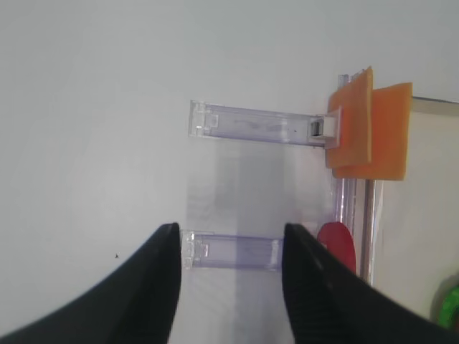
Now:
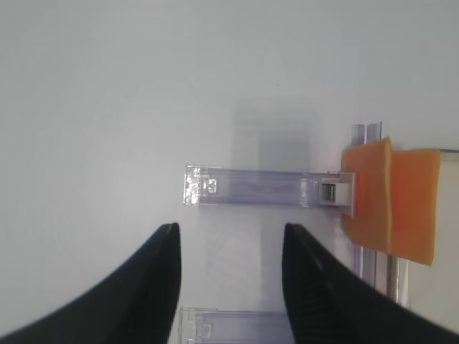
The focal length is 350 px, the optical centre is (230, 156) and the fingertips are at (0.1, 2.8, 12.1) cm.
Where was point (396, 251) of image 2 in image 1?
[373, 175]
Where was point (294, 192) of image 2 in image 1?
[288, 131]
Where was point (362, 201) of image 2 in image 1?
[346, 132]
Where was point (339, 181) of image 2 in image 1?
[326, 118]
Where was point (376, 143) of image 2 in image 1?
[359, 76]
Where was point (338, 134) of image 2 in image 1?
[326, 82]
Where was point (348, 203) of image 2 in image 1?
[334, 134]
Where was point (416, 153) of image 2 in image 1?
[392, 88]
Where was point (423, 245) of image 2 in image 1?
[396, 166]
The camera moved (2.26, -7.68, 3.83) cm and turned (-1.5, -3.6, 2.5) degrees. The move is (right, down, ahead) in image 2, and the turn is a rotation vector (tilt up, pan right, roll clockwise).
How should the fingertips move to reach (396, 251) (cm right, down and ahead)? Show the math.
Match in image 1: (373, 175)
Lens distortion: small
With the camera's turn undone = (373, 175) rotated by (1.5, 3.6, -2.5) degrees = (400, 159)
Disparity in y = 159 - 251 = -92 px
Pixels from centre = 159 - 156 = 3 px
Depth = (focal length · move down - pixels from centre · move ahead) / disparity = (350 · (-7.68) - 3 · 3.83) / (-92) = (-2688 - 11.49) / (-92) = -2699.49 / (-92) = 29.3 cm
Right of the camera ≈ 13.7 cm
Down from the camera ≈ 7.9 cm
Offset = (right, down, depth) - fingertips = (13.7, 7.9, 29.3) - (0.1, 2.8, 12.1) = (13.6, 5.1, 17.2) cm
Between the fingers? no
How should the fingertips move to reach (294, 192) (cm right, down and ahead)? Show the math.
Match in image 1: (288, 131)
Lens distortion: small
With the camera's turn undone = (288, 131) rotated by (1.5, 3.6, -2.5) degrees = (310, 118)
Disparity in y = 118 - 192 = -74 px
Pixels from centre = 118 - 156 = -38 px
Depth = (focal length · move down - pixels from centre · move ahead) / disparity = (350 · (-7.68) - (-38) · 3.83) / (-74) = (-2688 - (-145.54)) / (-74) = -2542.46 / (-74) = 34.4 cm
Right of the camera = (x - centre x) · depth / focal length = (294 - 230) · 34.4 / 350 = 6.3 cm
Down from the camera = (y - centre y) · depth / focal length = (192 - 156) · 34.4 / 350 = 3.5 cm
Offset = (right, down, depth) - fingertips = (6.3, 3.5, 34.4) - (0.1, 2.8, 12.1) = (6.2, 0.7, 22.3) cm
Between the fingers? no
